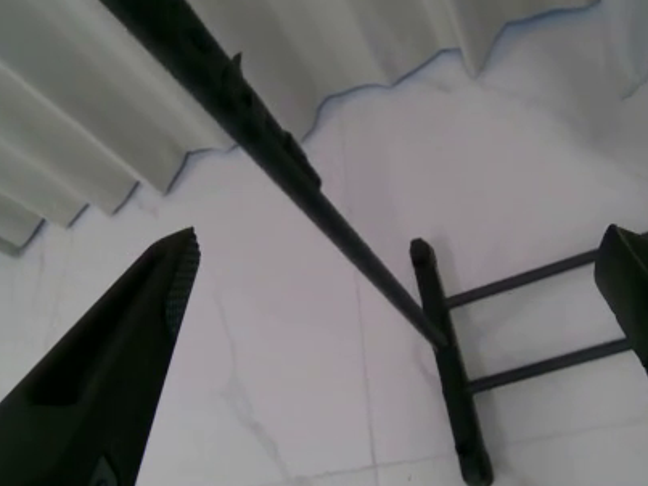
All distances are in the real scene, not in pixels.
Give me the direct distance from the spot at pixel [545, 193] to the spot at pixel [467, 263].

180 millimeters

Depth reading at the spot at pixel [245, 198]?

1208 millimeters

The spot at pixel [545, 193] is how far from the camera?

874 millimeters

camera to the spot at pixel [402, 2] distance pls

1055 millimeters

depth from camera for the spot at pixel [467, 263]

879 millimeters

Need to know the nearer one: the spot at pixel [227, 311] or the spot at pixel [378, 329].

the spot at pixel [378, 329]

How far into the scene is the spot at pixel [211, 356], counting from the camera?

1030 millimeters

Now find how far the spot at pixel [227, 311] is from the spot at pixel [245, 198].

278 millimeters

